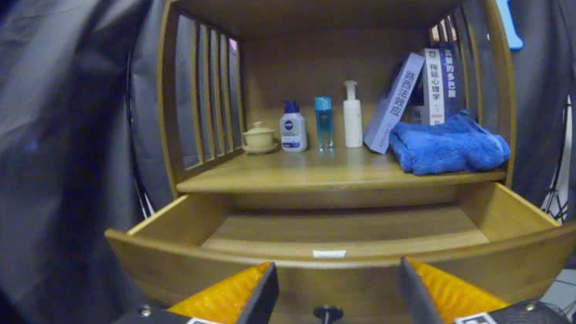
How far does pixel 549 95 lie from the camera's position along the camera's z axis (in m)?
0.523

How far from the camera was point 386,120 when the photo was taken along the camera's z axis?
41.4 cm

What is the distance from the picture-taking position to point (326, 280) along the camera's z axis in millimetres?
152

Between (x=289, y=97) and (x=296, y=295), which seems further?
(x=289, y=97)

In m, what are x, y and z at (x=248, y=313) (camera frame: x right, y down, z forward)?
(-0.020, 0.071, 0.088)

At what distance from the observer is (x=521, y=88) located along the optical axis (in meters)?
0.553

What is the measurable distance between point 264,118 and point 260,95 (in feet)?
0.223

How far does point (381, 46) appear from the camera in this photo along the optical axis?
0.520 meters

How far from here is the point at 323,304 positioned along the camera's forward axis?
0.514ft

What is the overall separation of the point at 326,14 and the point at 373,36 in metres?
0.131

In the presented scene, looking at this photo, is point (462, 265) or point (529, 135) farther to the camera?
point (529, 135)

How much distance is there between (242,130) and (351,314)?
21.08 inches

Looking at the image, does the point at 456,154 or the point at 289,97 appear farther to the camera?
the point at 289,97

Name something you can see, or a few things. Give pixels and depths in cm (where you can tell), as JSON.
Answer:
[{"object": "countertop", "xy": [333, 177]}, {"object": "small lidded cup", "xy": [259, 137], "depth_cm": 55.4}, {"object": "drawer knob", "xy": [326, 319]}, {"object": "blue towel", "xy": [448, 144], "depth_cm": 26.4}]

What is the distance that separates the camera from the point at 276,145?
0.577 meters

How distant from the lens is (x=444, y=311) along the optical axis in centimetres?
7.2

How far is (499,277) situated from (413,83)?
1.227 ft

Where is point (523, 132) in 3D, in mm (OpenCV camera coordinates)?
(809, -131, 603)
